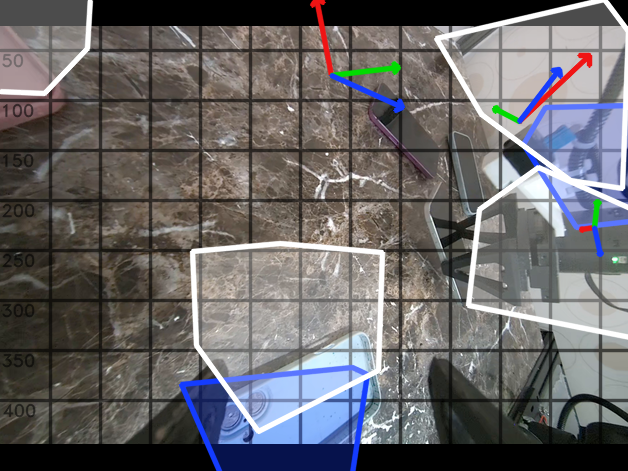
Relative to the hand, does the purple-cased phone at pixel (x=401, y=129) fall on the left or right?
right
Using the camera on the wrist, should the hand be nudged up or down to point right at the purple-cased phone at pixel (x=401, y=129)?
up
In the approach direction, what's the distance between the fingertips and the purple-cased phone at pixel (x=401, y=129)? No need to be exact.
0.32m
